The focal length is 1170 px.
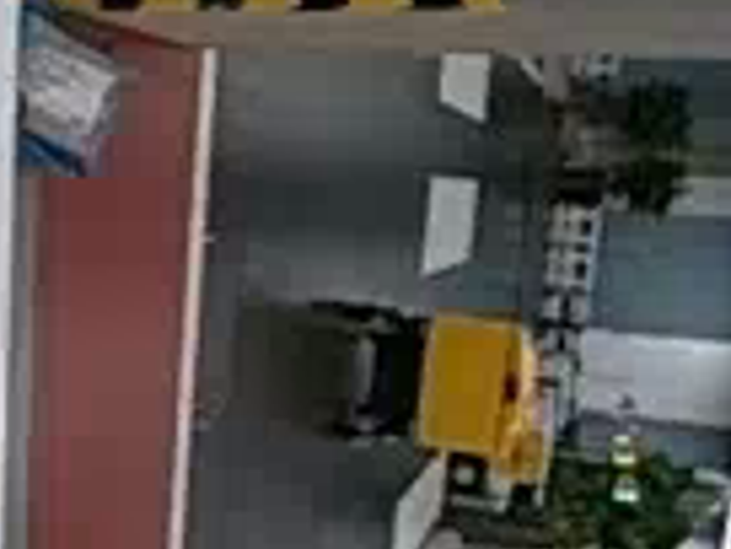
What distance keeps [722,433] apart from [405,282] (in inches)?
380.54

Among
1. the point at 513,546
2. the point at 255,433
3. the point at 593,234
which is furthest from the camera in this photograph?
the point at 593,234

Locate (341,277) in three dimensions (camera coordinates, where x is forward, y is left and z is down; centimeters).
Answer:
(479.7, 11.7, 1.6)

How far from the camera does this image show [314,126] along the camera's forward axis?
4136 mm

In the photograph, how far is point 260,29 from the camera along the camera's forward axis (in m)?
2.492

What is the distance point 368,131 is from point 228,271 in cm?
180.6

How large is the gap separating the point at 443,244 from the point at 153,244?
15.180ft

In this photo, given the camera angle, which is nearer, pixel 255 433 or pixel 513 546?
pixel 255 433

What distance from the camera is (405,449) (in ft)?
22.430

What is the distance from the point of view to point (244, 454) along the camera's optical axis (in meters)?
3.703

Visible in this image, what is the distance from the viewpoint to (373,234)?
533.7cm

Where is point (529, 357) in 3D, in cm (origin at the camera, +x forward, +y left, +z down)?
(483.8, -61.8, 34.1)

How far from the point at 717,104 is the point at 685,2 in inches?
518.98

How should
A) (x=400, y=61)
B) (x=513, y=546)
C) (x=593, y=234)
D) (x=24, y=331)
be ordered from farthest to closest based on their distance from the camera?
(x=593, y=234)
(x=513, y=546)
(x=400, y=61)
(x=24, y=331)

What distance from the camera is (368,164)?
510.0cm

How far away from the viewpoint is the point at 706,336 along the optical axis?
1499.0 cm

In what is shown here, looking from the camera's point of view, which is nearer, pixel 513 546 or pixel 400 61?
pixel 400 61

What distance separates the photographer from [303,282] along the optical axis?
424.2 cm

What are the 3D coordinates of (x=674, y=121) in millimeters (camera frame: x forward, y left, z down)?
(14663, -3419, -1712)

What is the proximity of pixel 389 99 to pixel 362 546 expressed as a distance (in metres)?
2.162

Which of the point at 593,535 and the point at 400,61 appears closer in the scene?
the point at 400,61

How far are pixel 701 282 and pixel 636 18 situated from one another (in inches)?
524.69

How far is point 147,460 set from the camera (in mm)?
2874
